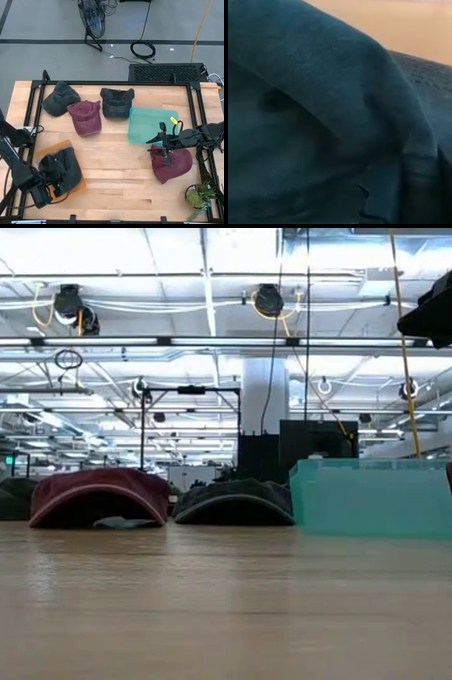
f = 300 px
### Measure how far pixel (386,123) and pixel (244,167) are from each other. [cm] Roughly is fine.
5

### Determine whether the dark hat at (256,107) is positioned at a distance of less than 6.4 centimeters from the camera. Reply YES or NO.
NO

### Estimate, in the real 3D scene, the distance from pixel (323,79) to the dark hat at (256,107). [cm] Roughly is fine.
3

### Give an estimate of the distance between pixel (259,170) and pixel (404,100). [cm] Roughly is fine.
6

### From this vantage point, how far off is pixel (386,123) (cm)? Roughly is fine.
10

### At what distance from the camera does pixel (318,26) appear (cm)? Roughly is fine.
11

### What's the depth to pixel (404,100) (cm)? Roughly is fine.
9

